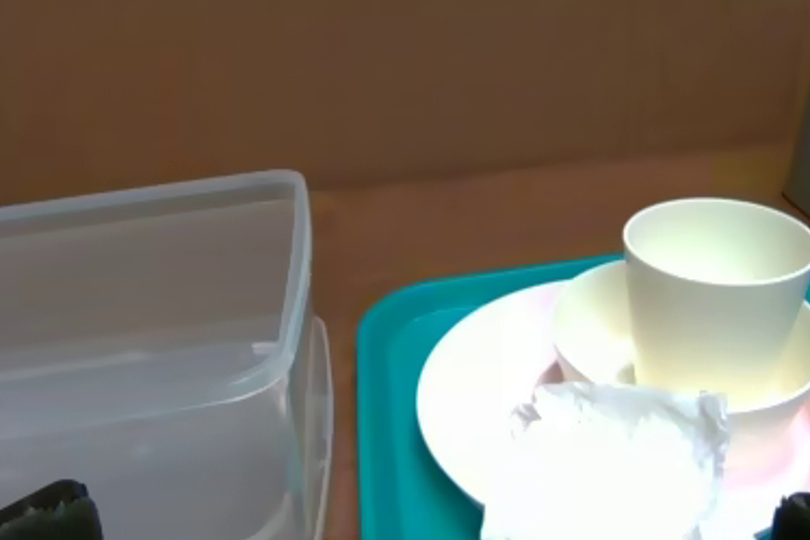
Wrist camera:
Say right or left: where are the gripper jaws relative to the napkin at (611, 486) in the photo?
left
Horizontally speaking, does the tub at (24, 378) need to move left or right to be in the middle of the image?
right
with the napkin at (611, 486) as reference, is the tub at (24, 378) up or down in the image
up
To get the napkin at (611, 486) over to the tub at (24, 378), would it have to move closer to the camera or farther from the camera?
farther
